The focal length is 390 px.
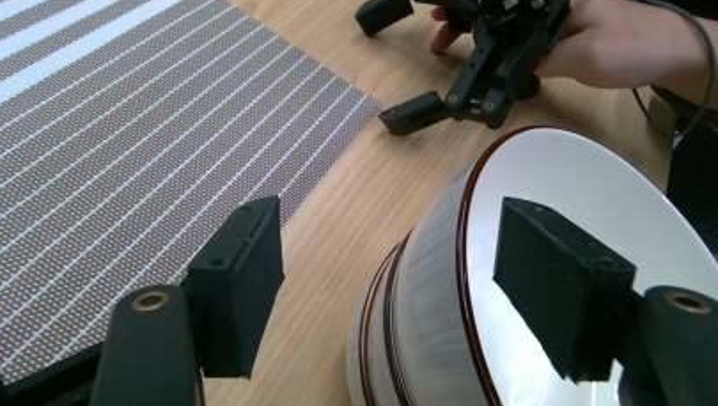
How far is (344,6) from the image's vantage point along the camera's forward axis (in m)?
0.30

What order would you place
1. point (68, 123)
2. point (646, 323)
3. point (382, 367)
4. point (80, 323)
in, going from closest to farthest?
1. point (646, 323)
2. point (382, 367)
3. point (80, 323)
4. point (68, 123)

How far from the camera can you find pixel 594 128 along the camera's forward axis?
0.33 meters

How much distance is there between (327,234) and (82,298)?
0.12 metres

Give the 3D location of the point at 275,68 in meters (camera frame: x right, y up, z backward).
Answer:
(-0.055, 0.090, -0.254)

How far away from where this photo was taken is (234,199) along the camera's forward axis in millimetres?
205

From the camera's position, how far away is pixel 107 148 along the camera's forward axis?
19.7cm

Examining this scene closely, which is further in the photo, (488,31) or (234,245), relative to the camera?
(488,31)

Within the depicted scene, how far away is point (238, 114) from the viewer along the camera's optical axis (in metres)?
0.23

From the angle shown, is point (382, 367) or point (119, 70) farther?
point (119, 70)

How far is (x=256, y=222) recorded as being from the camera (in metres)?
0.09

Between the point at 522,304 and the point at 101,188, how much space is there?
0.638 ft

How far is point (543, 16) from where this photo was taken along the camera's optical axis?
21.6 centimetres

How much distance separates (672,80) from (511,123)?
0.10 m

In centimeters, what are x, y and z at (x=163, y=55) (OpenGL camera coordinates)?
(-12.0, 9.0, -23.2)

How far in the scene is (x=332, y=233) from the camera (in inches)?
8.42

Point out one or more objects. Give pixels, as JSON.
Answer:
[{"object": "top bowl", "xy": [593, 210]}]

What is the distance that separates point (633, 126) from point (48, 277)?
0.44 metres
